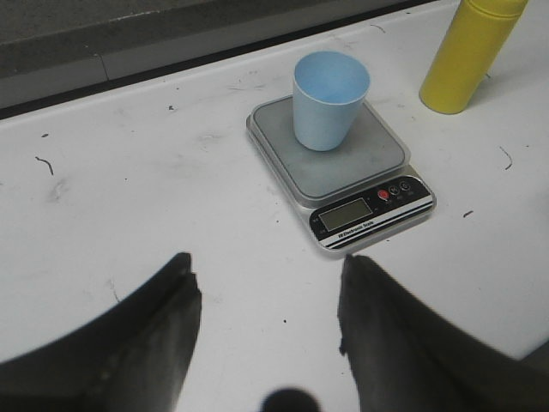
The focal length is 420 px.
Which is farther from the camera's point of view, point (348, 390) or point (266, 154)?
point (266, 154)

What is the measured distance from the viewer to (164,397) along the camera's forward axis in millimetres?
91

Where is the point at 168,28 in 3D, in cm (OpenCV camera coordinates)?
(-12.8, -19.0, 51.0)

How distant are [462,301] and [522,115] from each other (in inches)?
11.78

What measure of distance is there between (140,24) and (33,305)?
31.8 cm

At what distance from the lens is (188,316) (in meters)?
0.109

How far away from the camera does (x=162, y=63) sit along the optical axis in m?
0.559

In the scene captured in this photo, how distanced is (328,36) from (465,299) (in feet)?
1.380

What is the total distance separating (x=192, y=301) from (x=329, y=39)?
23.19 inches

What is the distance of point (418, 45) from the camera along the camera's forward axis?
0.642 meters

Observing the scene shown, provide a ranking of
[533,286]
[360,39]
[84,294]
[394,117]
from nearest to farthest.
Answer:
[84,294], [533,286], [394,117], [360,39]

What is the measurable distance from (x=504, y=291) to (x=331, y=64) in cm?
28.2

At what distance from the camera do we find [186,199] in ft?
1.487

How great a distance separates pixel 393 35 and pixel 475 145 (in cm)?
23.0

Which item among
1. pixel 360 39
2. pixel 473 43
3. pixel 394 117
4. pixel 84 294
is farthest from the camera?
pixel 360 39

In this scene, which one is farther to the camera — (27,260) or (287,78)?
(287,78)

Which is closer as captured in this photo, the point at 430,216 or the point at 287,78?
the point at 430,216

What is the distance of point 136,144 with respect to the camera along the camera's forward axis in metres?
0.493

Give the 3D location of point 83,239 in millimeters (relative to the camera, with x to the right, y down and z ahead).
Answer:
(-189, 51, 418)

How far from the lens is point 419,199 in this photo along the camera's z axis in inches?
17.69

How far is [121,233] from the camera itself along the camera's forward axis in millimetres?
424

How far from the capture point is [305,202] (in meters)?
0.425

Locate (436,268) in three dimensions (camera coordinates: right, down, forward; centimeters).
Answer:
(16.2, 8.2, 42.6)
